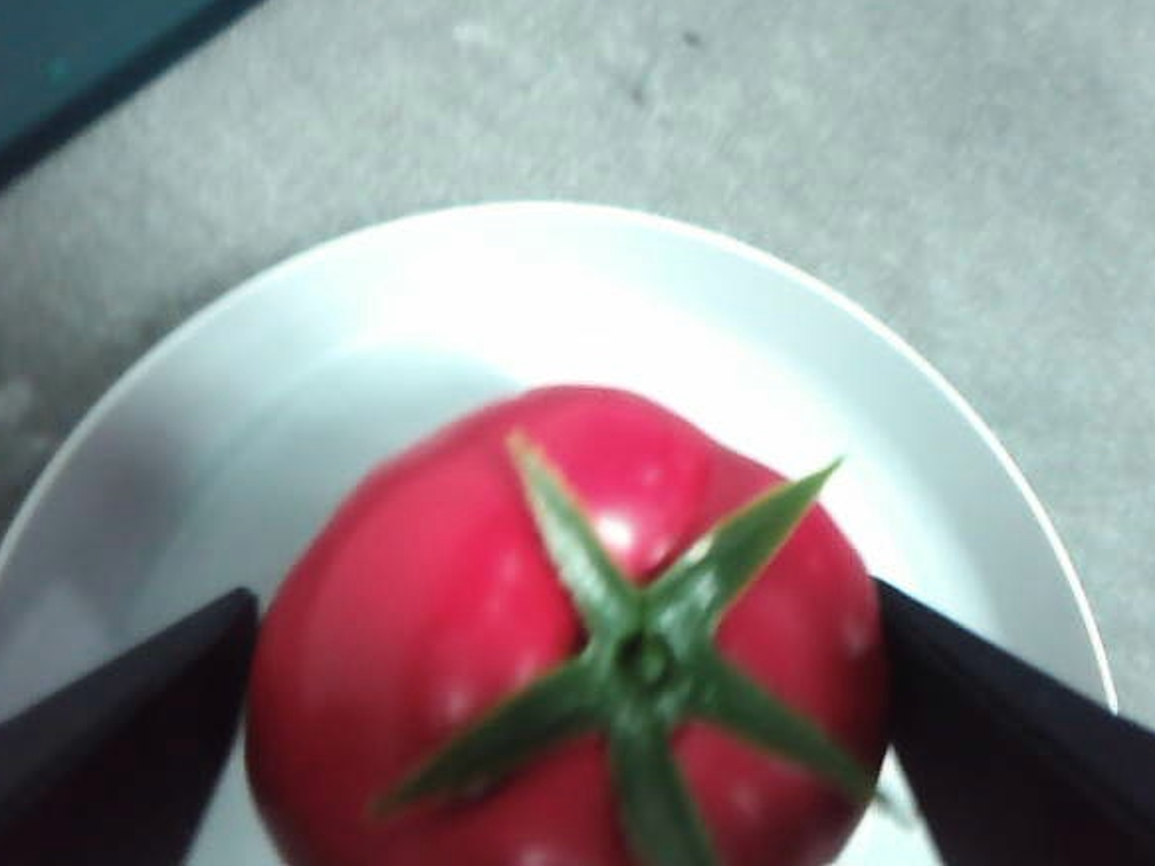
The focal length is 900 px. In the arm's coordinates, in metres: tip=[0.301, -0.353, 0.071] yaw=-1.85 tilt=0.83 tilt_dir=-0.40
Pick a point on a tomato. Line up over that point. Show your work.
Tomato: pixel (424, 609)
Where the gripper would land: (568, 607)
Offset right in the picture ≈ -0.019 m
Offset up in the picture ≈ -0.007 m
Picture right, in the arm's axes = (cos(yaw), sin(yaw)) = (cos(-1.85), sin(-1.85)) = (-0.276, -0.961)
Picture up, in the arm's axes = (-sin(yaw), cos(yaw)) = (0.961, -0.276)
Move = offset right * picture right + offset up * picture up = -0.019 * (-0.276, -0.961) + (-0.007) * (0.961, -0.276) = (-0.001, 0.020) m
Target = tip + move = (0.301, -0.353) + (-0.001, 0.020) = (0.300, -0.333) m
Distance to move = sqrt((-0.001)^2 + 0.020^2) = 0.02002 m
Already lined up (within 0.02 m)? 0.02002 >= 0.02, so no
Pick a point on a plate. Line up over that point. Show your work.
Plate: pixel (201, 474)
Where the gripper would land: (568, 607)
Offset right in the picture ≈ -0.060 m
Offset up in the picture ≈ 0.029 m
Picture right, in the arm's axes = (cos(yaw), sin(yaw)) = (cos(-1.85), sin(-1.85)) = (-0.276, -0.961)
Picture up, in the arm's axes = (-sin(yaw), cos(yaw)) = (0.961, -0.276)
Move = offset right * picture right + offset up * picture up = -0.060 * (-0.276, -0.961) + 0.029 * (0.961, -0.276) = (0.044, 0.050) m
Target = tip + move = (0.301, -0.353) + (0.044, 0.050) = (0.345, -0.303) m
Distance to move = sqrt(0.044^2 + 0.050^2) = 0.067 m
Already lined up (within 0.02 m)? 0.067 >= 0.02, so no
